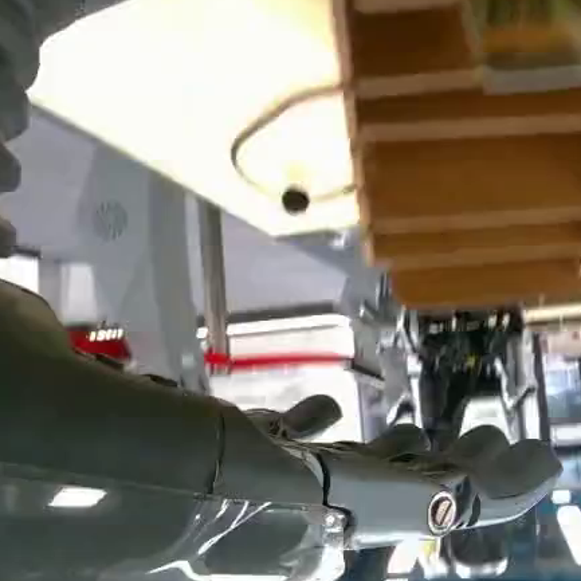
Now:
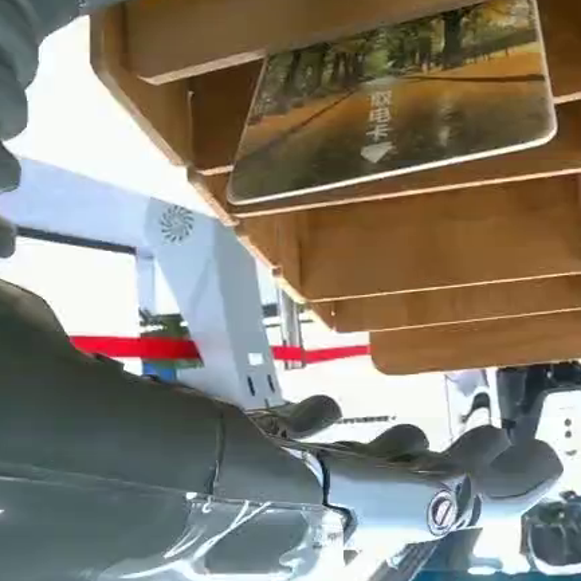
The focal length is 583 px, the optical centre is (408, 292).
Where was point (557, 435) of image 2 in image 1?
hidden
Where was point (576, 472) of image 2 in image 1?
hidden
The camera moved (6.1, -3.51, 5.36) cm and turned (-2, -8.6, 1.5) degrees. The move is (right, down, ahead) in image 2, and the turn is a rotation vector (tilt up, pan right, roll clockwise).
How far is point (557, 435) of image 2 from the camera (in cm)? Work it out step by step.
Same point in image 1: hidden, so can't triangulate
Depth ≈ 191.3 cm
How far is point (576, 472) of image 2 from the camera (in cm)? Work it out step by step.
Same point in image 1: hidden, so can't triangulate
Depth ≈ 192.4 cm
